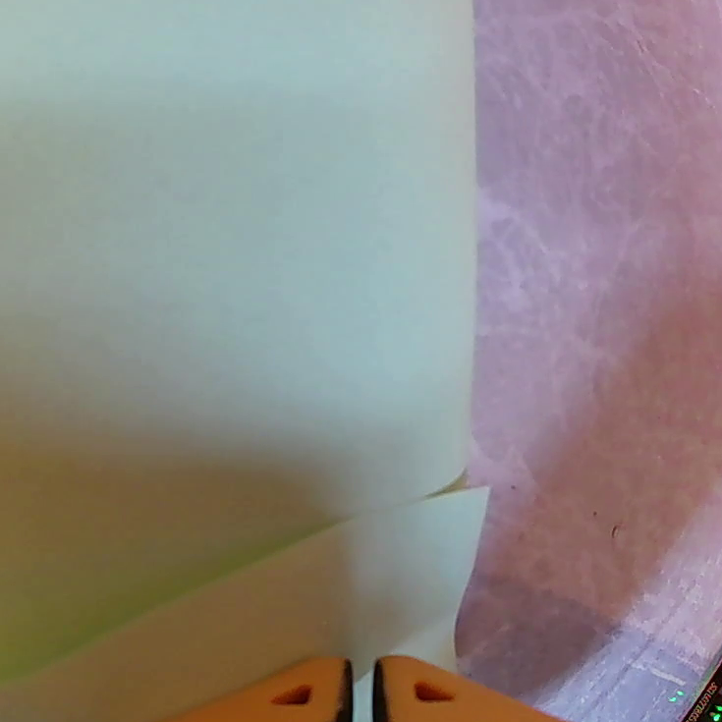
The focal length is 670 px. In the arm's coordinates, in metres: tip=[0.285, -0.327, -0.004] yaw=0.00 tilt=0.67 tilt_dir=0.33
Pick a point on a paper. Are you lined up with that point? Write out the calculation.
Paper: at (369, 588)
Where the gripper would land if lowered straight down: (287, 631)
Offset right in the picture ~ 0.017 m
Offset up in the picture ~ 0.000 m
Picture right, in the arm's axes = (cos(yaw), sin(yaw)) = (cos(0.00), sin(0.00)) = (1.000, 0.000)
Picture up, in the arm's axes = (-sin(yaw), cos(yaw)) = (0.000, 1.000)
Move = offset right * picture right + offset up * picture up = 0.017 * (1.000, 0.000) + 0.000 * (0.000, 1.000) = (0.017, 0.000) m
Goal = tip + move = (0.285, -0.327) + (0.017, 0.000) = (0.302, -0.327) m
Distance to move = sqrt(0.017**2 + 0.000**2) = 0.017 m
Lined up (within 0.02 m)? 0.017 < 0.02, so yes
